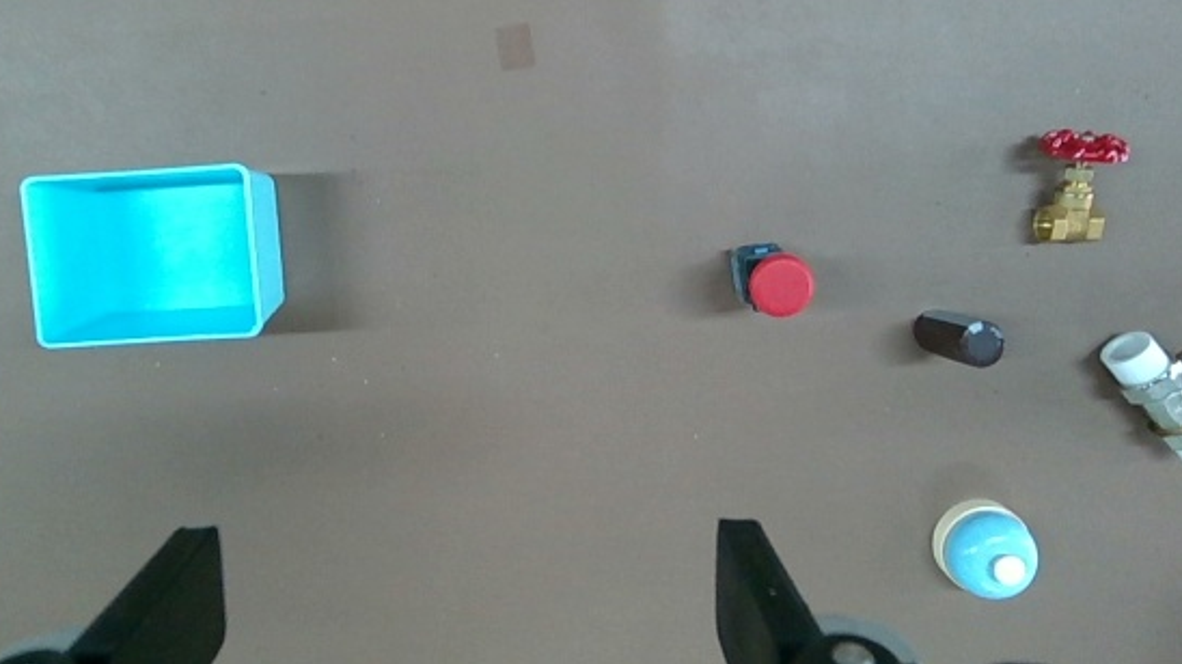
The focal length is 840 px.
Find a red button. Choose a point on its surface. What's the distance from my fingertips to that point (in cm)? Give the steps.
Where the fingertips would meet: at (474, 543), depth ≈ 16.4 cm
Red button: at (781, 281), depth ≈ 50.4 cm
Ahead = object depth - fingertip depth = 50.4 - 16.4 = 34.0 cm
Right of the fingertips ≈ 16.4 cm
Down from the fingertips ≈ -3.0 cm
Distance = √(ahead² + right² + down²) = √(34.0² + 16.4² + (-3.0)²) = 37.9 cm
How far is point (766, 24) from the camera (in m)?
0.564
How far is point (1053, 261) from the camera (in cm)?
57.3
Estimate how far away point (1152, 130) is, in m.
0.564
